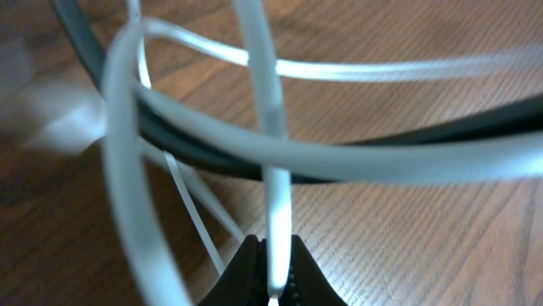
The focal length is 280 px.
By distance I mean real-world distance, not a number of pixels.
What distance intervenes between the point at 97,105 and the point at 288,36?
0.090 m

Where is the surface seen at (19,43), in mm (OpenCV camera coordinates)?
(-90, -39, 97)

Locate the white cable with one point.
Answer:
(277, 213)

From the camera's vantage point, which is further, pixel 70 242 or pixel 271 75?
pixel 271 75

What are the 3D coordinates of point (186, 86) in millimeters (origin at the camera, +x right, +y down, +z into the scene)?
(-37, -28, 115)

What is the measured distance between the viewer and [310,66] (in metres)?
0.138

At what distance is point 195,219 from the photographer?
11.0 cm

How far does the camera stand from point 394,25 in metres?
0.162

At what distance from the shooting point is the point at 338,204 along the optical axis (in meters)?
0.134

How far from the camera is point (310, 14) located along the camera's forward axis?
14.2cm

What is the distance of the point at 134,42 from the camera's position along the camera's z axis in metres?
0.109

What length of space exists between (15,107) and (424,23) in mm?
210

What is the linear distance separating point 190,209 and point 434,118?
0.147 metres

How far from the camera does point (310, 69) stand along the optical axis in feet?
0.452

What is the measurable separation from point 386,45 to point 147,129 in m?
0.136

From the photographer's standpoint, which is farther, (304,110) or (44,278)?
(304,110)

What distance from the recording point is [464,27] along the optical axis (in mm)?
185

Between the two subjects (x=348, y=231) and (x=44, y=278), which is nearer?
(x=44, y=278)
